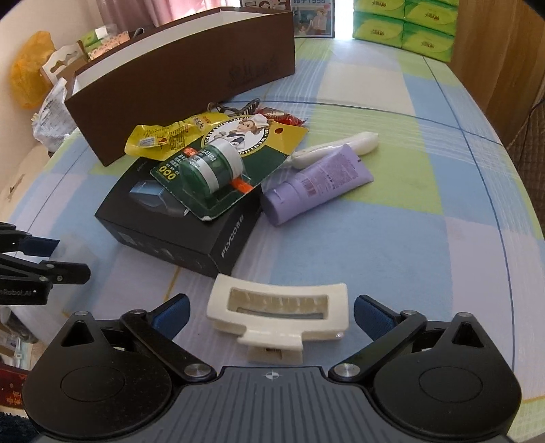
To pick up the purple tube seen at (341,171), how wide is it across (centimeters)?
3.2 centimeters

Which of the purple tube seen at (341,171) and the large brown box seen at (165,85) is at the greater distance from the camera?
the large brown box

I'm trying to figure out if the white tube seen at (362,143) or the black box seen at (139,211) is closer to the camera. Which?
the black box

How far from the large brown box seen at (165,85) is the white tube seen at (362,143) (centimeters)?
24.8 centimeters

